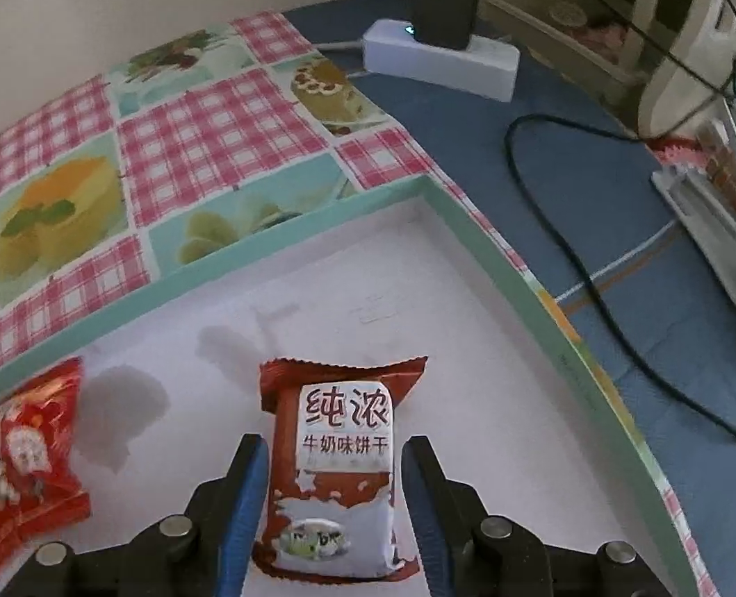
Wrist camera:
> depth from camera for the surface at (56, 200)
23.4cm
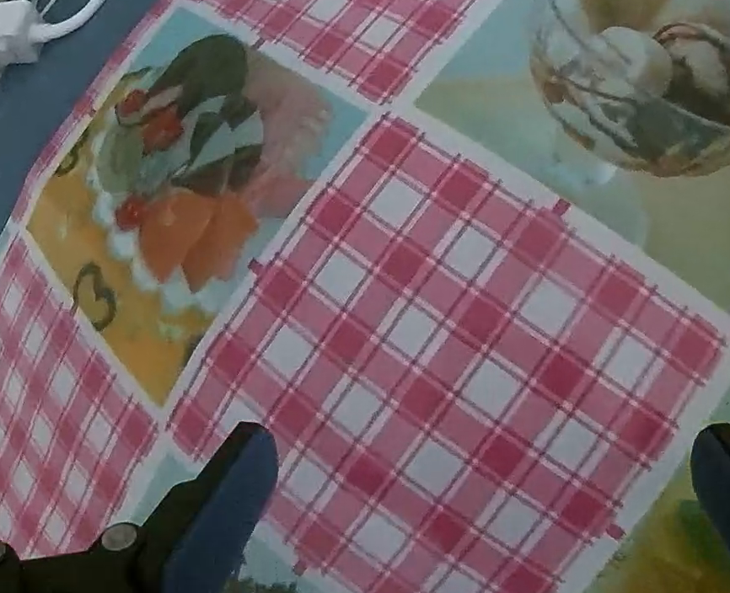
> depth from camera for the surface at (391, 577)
13.2cm
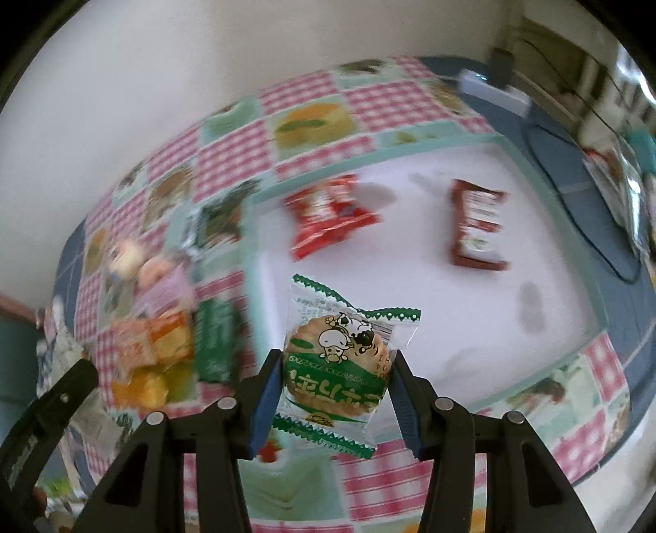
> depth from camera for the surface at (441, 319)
18.4cm
